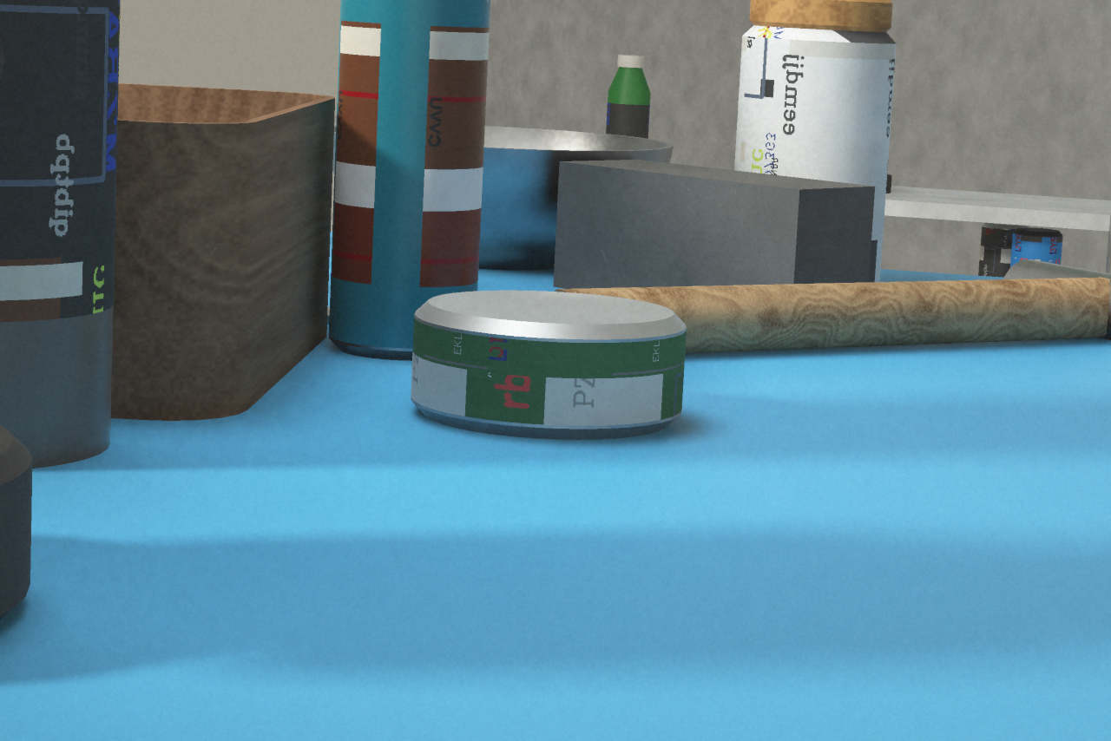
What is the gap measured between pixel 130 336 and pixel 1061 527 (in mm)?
278

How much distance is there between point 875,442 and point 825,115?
0.37m

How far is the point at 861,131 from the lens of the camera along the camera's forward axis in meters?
1.12

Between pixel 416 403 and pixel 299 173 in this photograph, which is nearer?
pixel 416 403

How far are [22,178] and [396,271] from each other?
9.45 inches

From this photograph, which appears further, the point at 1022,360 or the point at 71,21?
the point at 1022,360

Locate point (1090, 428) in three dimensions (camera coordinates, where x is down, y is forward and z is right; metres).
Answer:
(0.019, 0.821, 0.175)

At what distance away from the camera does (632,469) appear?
0.71 m

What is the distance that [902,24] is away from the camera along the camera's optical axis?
4.78 meters

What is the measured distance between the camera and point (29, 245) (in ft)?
2.17

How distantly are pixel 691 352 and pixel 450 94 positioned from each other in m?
0.14

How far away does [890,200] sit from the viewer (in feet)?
8.71

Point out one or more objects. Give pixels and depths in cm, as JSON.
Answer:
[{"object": "block", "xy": [706, 227], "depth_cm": 106.2}]

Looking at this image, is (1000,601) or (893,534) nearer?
(1000,601)

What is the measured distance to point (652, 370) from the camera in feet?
2.49

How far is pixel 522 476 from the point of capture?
69.4 centimetres

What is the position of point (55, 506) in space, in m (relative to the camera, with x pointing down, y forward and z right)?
(0.034, 0.628, -0.125)

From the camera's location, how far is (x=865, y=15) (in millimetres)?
1114
